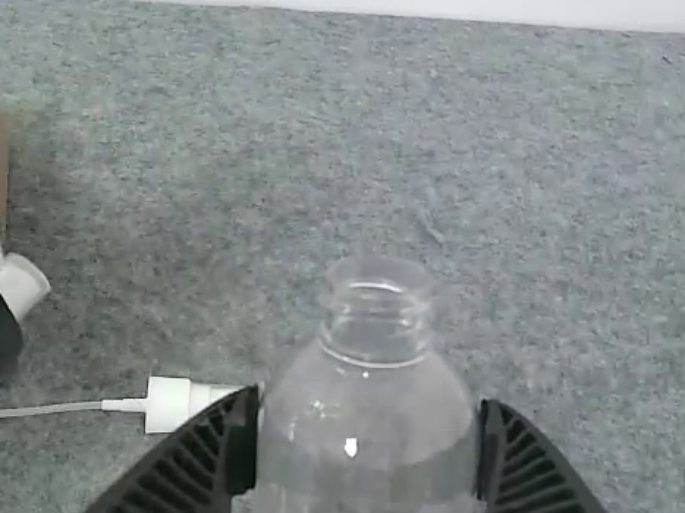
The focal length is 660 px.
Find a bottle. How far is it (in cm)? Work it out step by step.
Position in the image: (367, 436)
Edges: (258, 446), (476, 450)
Apparent span = √((476 − 258)² + (450 − 446)²) = 218 px
Actual span ≈ 4.1 cm
Depth = focal length × actual span / apparent span = 660 × 4.1 / 218 = 12.4 cm
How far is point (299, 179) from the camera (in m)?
0.376
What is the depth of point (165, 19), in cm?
44.0
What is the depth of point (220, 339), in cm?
30.9
